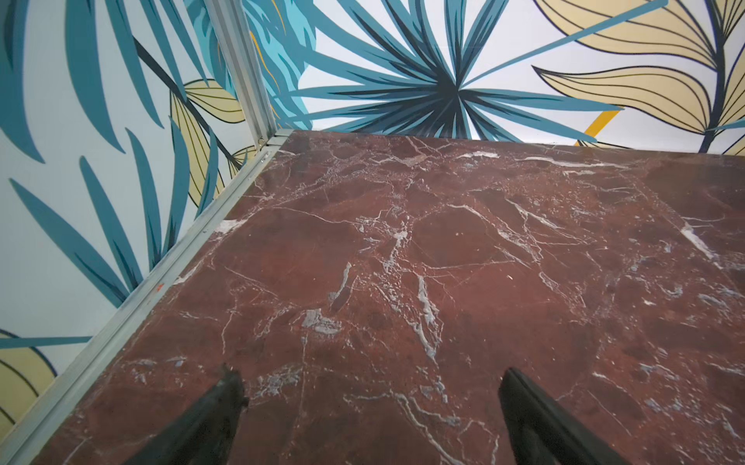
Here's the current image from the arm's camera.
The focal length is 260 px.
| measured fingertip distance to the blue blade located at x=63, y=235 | 29.1 cm |
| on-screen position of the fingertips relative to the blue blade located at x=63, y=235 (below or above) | below |
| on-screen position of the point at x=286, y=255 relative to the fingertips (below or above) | above |
